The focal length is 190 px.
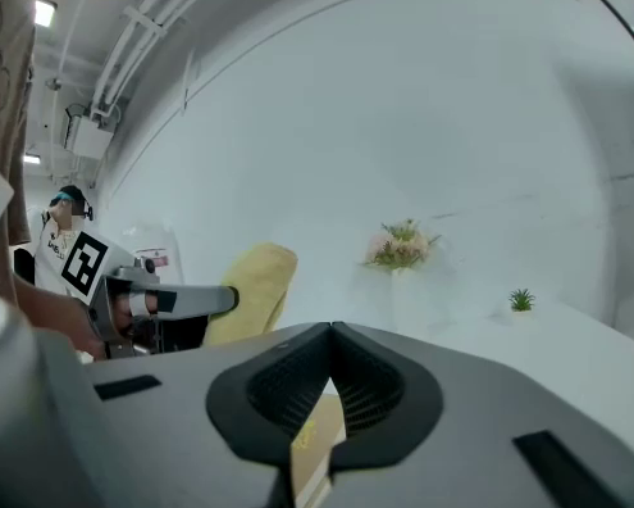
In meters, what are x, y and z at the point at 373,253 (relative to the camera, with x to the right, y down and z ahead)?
(0.142, 0.000, 0.476)

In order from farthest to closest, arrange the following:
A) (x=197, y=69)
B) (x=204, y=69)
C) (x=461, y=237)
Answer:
(x=197, y=69)
(x=204, y=69)
(x=461, y=237)

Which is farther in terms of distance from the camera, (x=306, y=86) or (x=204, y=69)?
(x=204, y=69)

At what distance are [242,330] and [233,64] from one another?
1355 mm

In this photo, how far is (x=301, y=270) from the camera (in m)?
0.672

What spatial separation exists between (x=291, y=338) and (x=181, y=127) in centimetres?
156.0

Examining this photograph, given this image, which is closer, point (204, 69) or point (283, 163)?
point (283, 163)

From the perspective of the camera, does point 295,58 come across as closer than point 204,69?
Yes

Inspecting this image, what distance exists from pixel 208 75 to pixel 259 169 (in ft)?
3.215

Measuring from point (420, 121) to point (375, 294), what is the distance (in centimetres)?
54.6

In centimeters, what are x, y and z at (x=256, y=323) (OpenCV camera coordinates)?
(-6.4, 7.5, 20.3)

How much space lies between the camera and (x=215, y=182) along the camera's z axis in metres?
0.844

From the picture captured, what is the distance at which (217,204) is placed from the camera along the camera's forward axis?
33.38 inches

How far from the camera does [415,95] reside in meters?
0.438

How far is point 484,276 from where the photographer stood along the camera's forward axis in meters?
0.427

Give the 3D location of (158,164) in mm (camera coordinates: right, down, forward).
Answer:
(-1235, -631, 1167)

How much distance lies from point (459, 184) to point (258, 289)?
0.553m

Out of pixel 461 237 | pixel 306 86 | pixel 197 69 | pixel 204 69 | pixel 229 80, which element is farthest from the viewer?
pixel 197 69

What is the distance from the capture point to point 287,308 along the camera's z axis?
2.349ft

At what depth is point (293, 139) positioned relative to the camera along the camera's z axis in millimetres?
639

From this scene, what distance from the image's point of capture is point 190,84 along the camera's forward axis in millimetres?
982

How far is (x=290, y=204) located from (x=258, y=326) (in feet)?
1.737

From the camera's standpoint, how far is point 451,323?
18.66 inches
